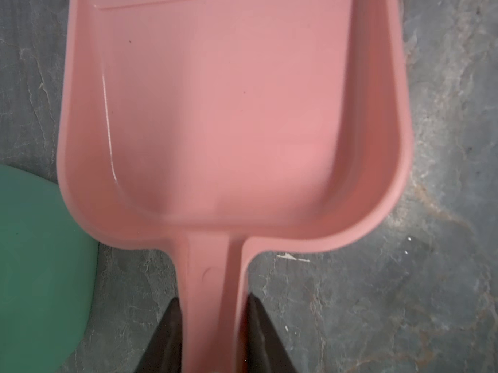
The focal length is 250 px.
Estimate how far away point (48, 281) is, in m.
0.184
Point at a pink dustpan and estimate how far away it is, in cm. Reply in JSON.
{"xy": [228, 98], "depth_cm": 11.5}
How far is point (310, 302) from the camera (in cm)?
20.1
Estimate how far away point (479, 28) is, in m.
0.151
